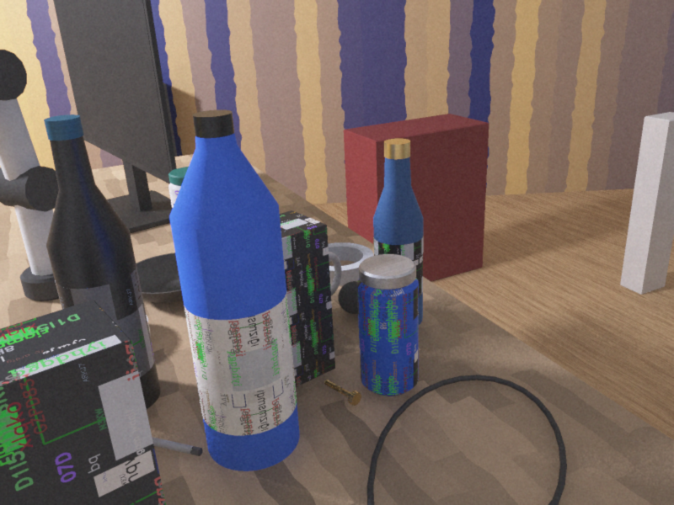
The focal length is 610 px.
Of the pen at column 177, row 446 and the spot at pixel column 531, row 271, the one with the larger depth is the spot at pixel column 531, row 271.
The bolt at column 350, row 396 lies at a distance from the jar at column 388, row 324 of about nine centimetres.
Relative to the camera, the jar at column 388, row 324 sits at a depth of sixty centimetres.
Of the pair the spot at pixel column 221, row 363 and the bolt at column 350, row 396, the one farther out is the bolt at column 350, row 396.
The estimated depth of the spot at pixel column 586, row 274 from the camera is two hundred sixty-two centimetres.
